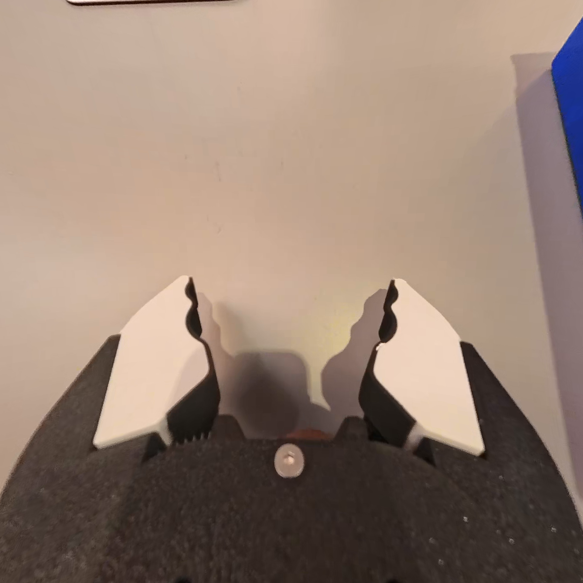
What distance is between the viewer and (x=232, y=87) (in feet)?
0.690

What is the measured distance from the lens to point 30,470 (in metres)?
0.050

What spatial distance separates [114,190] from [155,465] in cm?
21.5

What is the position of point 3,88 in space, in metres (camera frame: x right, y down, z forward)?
(-0.282, -0.199, 0.240)

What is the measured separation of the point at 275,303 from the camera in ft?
0.511

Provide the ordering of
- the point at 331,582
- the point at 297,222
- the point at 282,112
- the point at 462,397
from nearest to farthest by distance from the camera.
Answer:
the point at 331,582, the point at 462,397, the point at 297,222, the point at 282,112

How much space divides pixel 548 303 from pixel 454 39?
22.2 centimetres

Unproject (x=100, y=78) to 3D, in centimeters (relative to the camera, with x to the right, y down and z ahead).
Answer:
(-18.0, -20.0, 23.0)

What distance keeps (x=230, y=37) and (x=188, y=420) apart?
0.318 meters

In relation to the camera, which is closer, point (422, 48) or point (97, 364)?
point (97, 364)

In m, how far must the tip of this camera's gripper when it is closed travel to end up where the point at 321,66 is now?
0.194

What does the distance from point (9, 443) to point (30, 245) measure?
13.5 centimetres

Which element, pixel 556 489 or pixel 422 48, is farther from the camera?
pixel 422 48

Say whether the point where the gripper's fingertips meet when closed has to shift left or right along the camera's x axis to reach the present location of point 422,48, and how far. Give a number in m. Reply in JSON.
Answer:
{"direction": "right", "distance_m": 0.108}

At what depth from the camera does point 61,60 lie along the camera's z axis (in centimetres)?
24.3

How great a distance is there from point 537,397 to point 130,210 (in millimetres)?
283

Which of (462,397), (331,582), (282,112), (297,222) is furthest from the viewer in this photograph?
(282,112)

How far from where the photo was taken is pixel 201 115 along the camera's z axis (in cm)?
20.5

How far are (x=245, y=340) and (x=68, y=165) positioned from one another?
0.701ft

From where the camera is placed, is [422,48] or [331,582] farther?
[422,48]

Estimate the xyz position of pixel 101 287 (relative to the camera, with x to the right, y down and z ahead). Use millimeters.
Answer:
(-133, -3, 171)

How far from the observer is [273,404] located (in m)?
0.140

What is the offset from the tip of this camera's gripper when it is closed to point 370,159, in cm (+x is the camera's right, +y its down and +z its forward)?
(5.8, -8.6, 3.4)

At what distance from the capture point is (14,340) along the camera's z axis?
0.543 feet

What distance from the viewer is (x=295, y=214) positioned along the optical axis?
0.171m

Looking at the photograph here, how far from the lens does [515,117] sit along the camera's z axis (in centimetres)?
17.5

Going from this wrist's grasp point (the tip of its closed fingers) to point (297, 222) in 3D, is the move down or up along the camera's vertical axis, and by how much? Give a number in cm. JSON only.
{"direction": "up", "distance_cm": 3.9}
